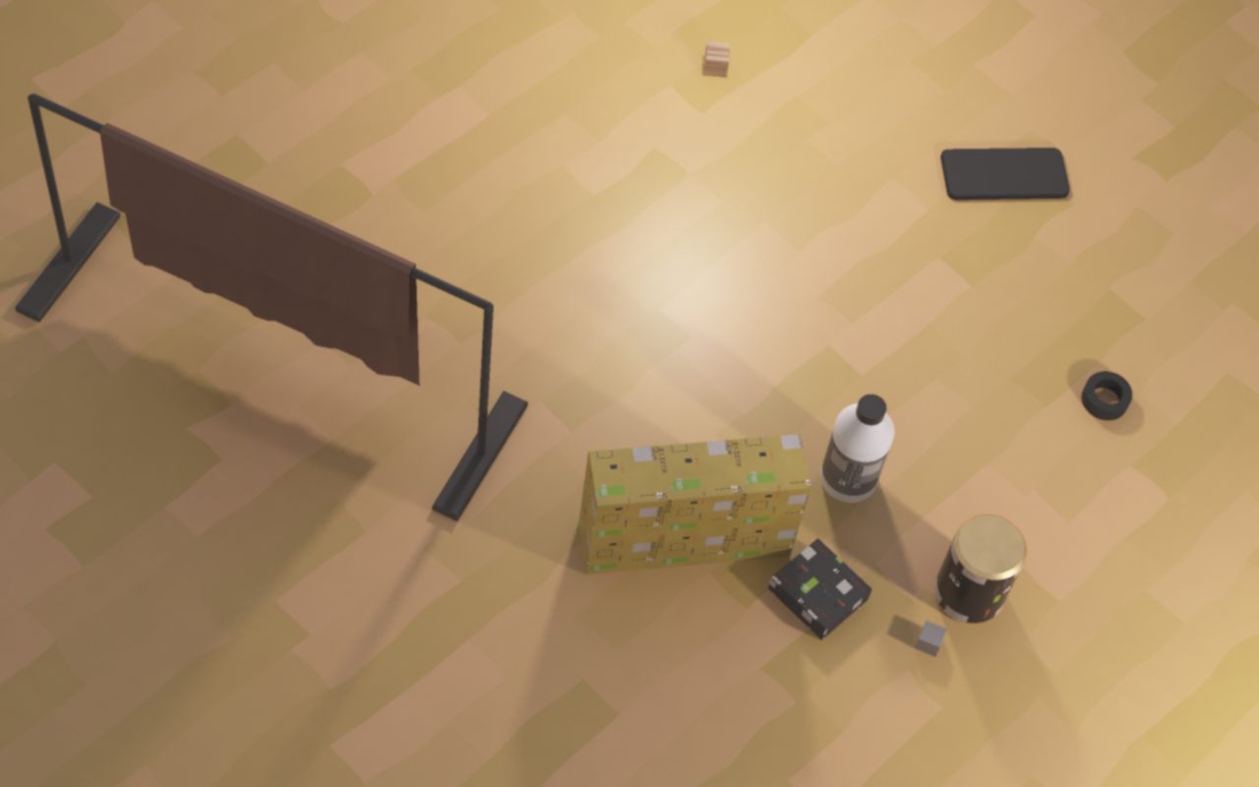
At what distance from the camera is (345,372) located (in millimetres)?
2482

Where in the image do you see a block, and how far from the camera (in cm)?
(716, 58), 271.3 cm

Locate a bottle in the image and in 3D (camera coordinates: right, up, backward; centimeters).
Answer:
(858,450), at (23.4, -5.8, -236.0)

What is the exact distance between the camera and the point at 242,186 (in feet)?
7.33

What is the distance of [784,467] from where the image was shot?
90.26 inches

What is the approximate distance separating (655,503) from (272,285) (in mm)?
463

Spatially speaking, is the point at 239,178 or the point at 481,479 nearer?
the point at 481,479

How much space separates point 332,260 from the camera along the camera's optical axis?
88.29 inches

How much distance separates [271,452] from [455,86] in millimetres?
529

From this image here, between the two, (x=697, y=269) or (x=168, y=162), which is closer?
(x=168, y=162)

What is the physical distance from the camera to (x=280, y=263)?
2.29 meters

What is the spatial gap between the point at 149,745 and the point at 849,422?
76.8cm

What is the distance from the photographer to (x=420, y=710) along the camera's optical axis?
2287 mm

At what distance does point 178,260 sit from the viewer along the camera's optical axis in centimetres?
242.4

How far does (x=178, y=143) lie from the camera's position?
2620 mm

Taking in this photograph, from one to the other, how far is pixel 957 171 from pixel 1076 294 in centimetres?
20.3

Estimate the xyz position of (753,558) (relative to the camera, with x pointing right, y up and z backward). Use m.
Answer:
(0.129, -0.171, -2.401)

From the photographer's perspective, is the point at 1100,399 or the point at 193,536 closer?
the point at 193,536

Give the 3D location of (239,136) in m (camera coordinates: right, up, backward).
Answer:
(-0.445, 0.293, -2.632)
